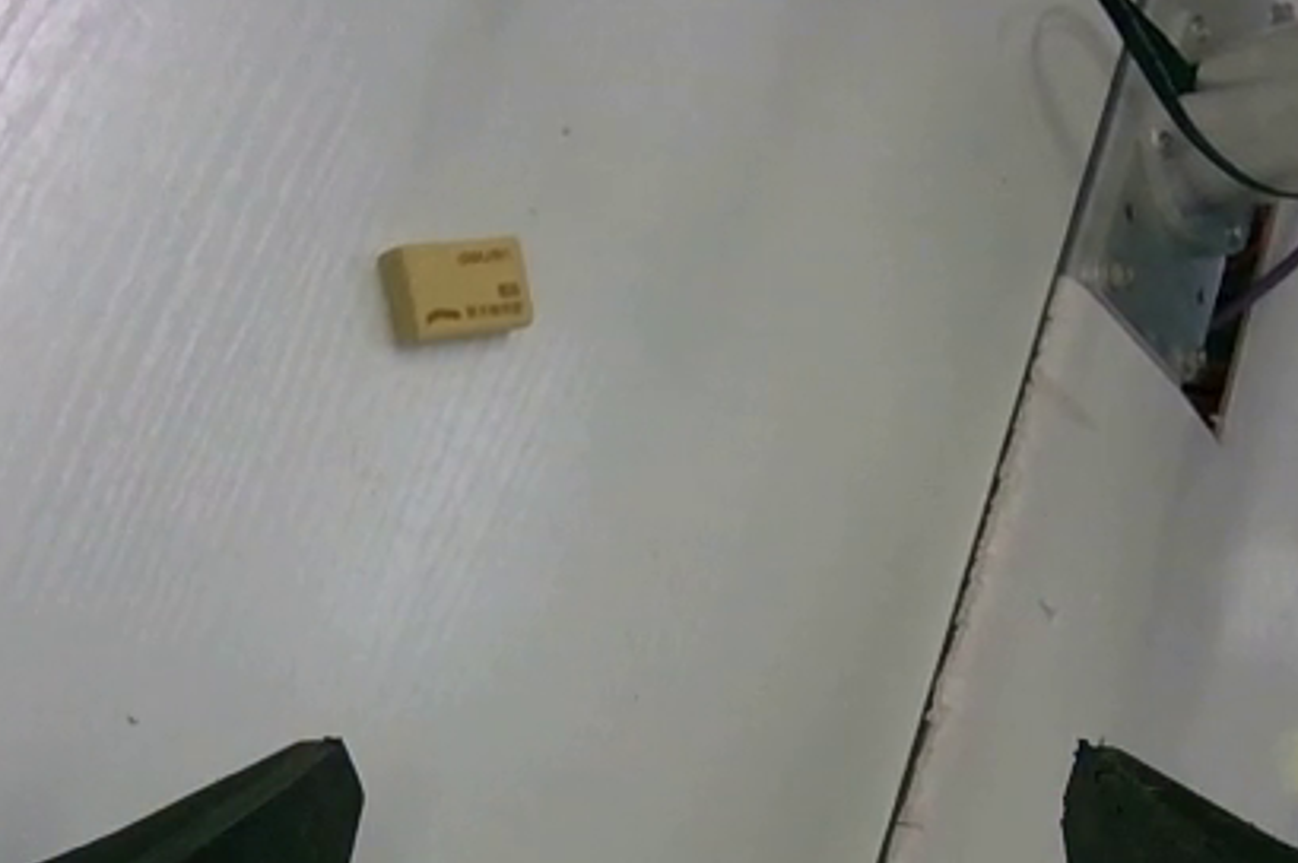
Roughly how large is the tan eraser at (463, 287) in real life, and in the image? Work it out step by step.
Physical size: about 3.3 cm
Opposite edges: (388, 297), (523, 280)
Size in the image = sqrt((523 - 388)^2 + (297 - 280)^2) = 136 px
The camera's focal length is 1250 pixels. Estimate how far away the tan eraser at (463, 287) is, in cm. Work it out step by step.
Depth = focal length * physical size / size in the image = 1250 * 3.3 / 136 = 30.3 cm
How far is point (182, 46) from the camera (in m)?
0.265
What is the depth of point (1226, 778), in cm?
55.9
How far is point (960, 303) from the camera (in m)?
0.436
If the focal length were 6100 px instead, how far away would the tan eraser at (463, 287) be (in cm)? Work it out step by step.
Depth = focal length * physical size / size in the image = 6100 * 3.3 / 136 = 148.0 cm
